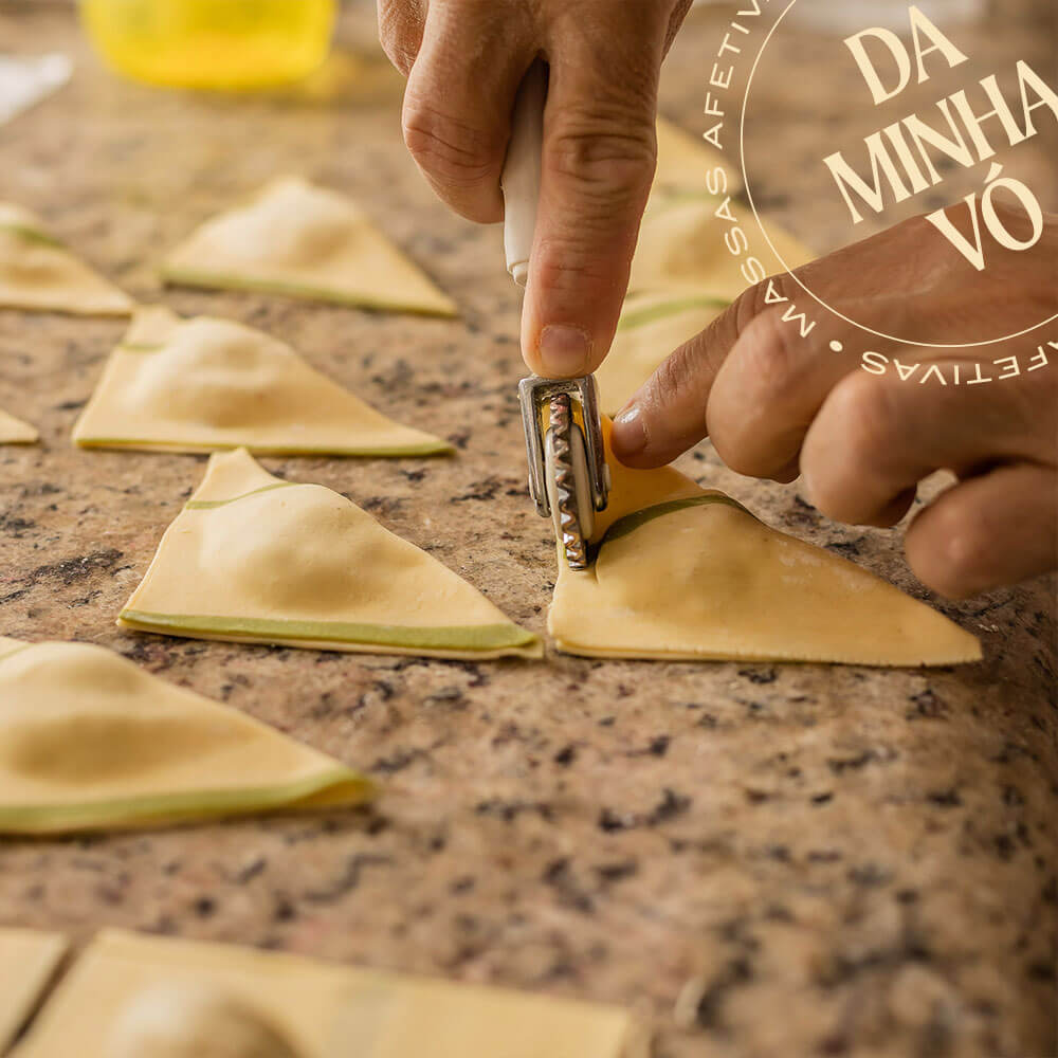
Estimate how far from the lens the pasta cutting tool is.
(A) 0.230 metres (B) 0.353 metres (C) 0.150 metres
B
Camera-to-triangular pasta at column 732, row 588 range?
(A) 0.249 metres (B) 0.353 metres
B
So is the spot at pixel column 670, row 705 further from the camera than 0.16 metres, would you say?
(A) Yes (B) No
A
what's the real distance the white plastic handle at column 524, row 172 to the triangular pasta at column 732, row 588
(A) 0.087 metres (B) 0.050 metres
A
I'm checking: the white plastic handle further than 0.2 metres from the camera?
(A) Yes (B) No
A
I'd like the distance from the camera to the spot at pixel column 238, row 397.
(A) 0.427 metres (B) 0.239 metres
A
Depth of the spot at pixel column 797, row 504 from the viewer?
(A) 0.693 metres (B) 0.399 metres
B
